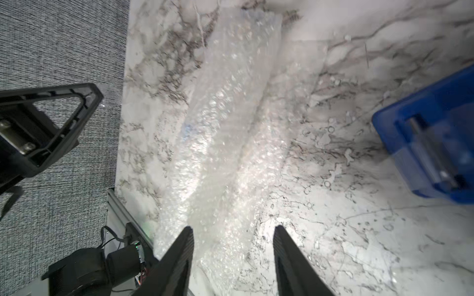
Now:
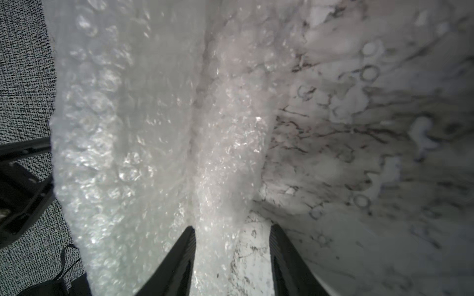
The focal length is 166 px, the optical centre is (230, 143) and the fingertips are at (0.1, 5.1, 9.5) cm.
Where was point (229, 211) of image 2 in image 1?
[258, 192]
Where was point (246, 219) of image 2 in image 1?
[268, 197]
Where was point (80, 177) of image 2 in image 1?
[195, 156]
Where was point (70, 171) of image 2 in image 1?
[190, 153]
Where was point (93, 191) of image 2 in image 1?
[197, 164]
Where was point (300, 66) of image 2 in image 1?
[304, 121]
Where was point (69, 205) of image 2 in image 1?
[182, 170]
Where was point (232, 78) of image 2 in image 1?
[271, 121]
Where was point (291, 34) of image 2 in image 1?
[301, 108]
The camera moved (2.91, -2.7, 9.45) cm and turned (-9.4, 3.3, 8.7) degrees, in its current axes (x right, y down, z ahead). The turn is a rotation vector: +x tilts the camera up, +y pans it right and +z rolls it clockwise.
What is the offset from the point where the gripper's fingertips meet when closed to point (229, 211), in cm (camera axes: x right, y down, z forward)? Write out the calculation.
Match in image 1: (258, 192)
Lens distortion: small
Without the rotation = (258, 192) rotated by (9.4, -3.3, -8.7) degrees = (252, 159)
Disparity in y = 159 - 211 = -52 px
Pixels from centre = 159 - 143 = 16 px
Depth = (focal length * move down - pixels from centre * move ahead) / disparity = (166 * (-2.7) - 16 * 9.45) / (-52) = (-448.2 - 151.2) / (-52) = -599.4 / (-52) = 11.5 cm
Right of the camera ~ -0.1 cm
Down from the camera ~ 4.4 cm
From the fingertips = (right, down, depth) - fingertips = (-0.1, 4.4, 11.5) - (0.1, 5.1, 9.5) = (-0.2, -0.7, 2.0) cm
Between the fingers? no
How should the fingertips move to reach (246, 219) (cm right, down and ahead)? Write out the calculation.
Match in image 1: (268, 197)
Lens distortion: small
Without the rotation = (268, 197) rotated by (9.4, -3.3, -8.7) degrees = (262, 163)
Disparity in y = 163 - 219 = -56 px
Pixels from centre = 163 - 143 = 20 px
Depth = (focal length * move down - pixels from centre * move ahead) / disparity = (166 * (-2.7) - 20 * 9.45) / (-56) = (-448.2 - 189) / (-56) = -637.2 / (-56) = 11.4 cm
Right of the camera ~ 1.1 cm
Down from the camera ~ 4.9 cm
From the fingertips = (right, down, depth) - fingertips = (1.1, 4.9, 11.4) - (0.1, 5.1, 9.5) = (1.0, -0.2, 1.9) cm
Between the fingers? no
